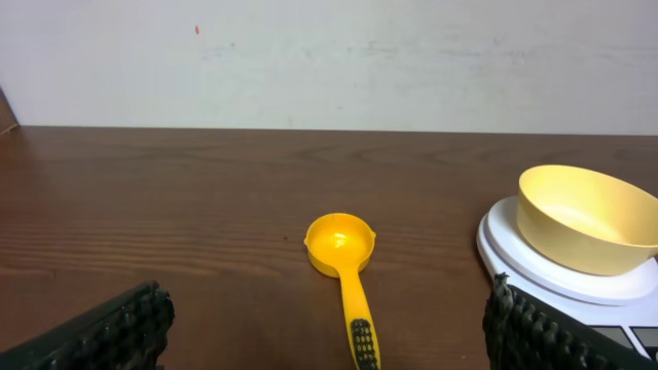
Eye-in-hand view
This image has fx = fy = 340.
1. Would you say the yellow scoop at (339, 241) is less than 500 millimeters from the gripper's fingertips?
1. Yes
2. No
1
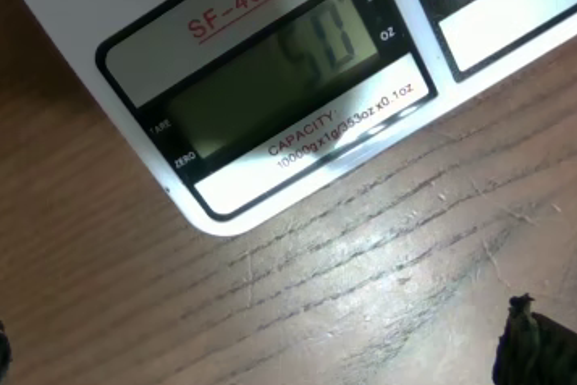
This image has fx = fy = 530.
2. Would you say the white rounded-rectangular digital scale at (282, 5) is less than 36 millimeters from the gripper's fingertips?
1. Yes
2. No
2
